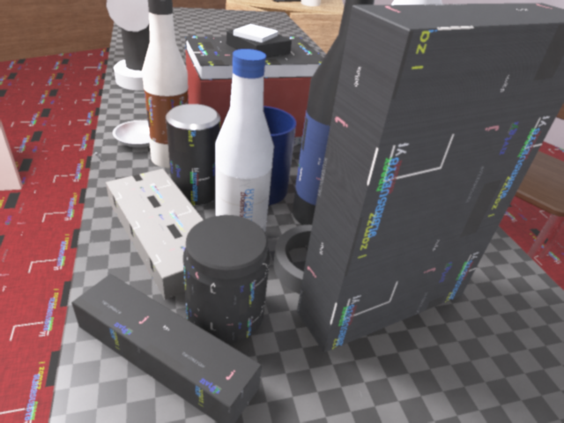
The box at [425, 155] from the can at [193, 151], distance?
[A] 16.3 cm
[B] 56.7 cm
[C] 105.7 cm
[D] 30.4 cm
=> [D]
Which is nearer in depth, the bowl at [133, 134] or the can at [193, 151]?
[A] the can
[B] the bowl
=> [A]
Please report the distance between the lens and the box at [425, 155].
[A] 30.3 cm
[B] 53.0 cm
=> [A]
I'd like to know which is nearer the camera: the spot at [226, 202] or the tile at [256, 33].
[A] the tile at [256, 33]
[B] the spot at [226, 202]
=> [B]
Quick one: the spot at [350, 129] or the spot at [190, 100], which is farther out from the camera?
[A] the spot at [350, 129]
[B] the spot at [190, 100]
=> [B]
The spot at [387, 309] or the spot at [366, 211]: which one is farther away from the camera?
[A] the spot at [366, 211]
[B] the spot at [387, 309]
=> [B]
